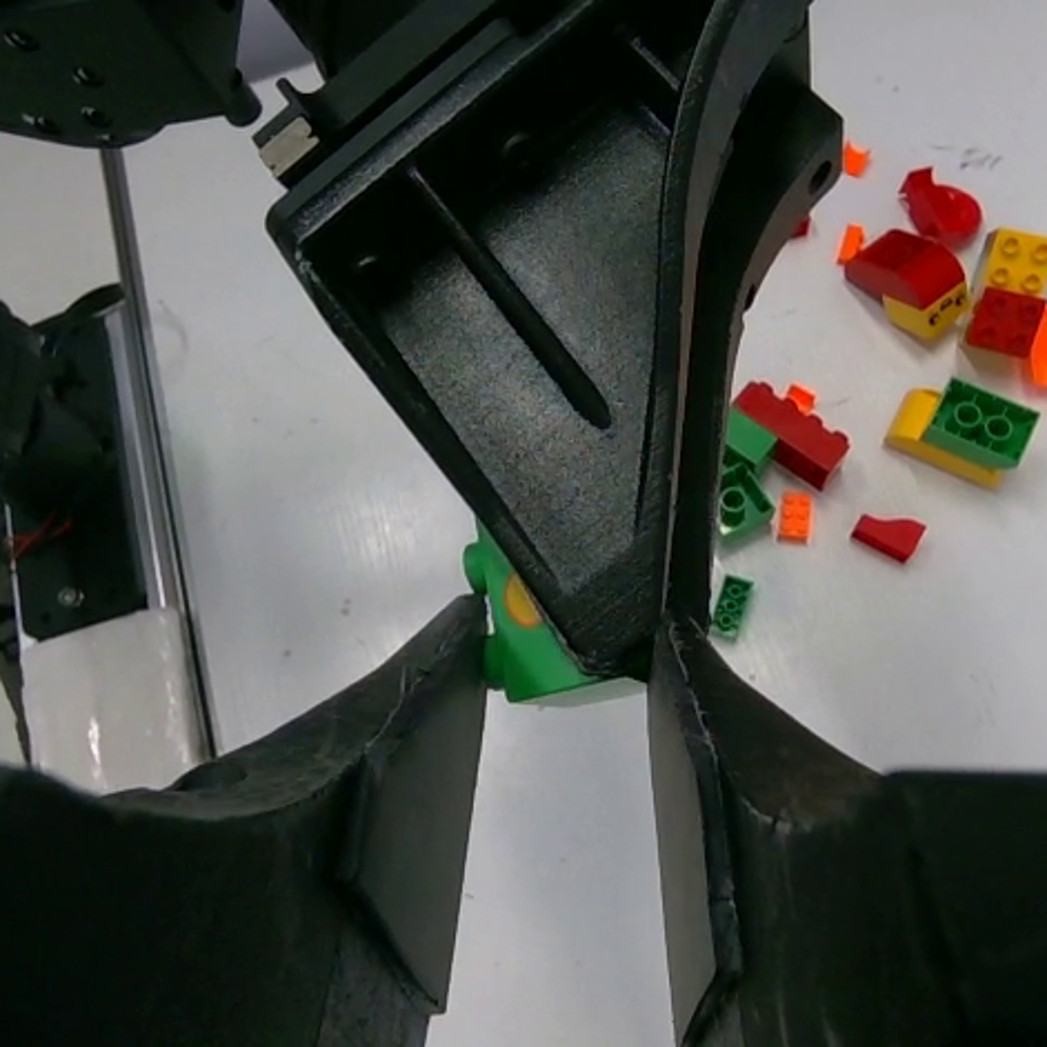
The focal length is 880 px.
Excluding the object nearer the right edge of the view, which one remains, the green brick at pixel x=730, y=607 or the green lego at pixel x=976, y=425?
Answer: the green brick
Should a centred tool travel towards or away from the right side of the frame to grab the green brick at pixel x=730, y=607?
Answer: towards
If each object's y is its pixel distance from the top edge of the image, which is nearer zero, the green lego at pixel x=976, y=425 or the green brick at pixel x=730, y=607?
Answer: the green lego
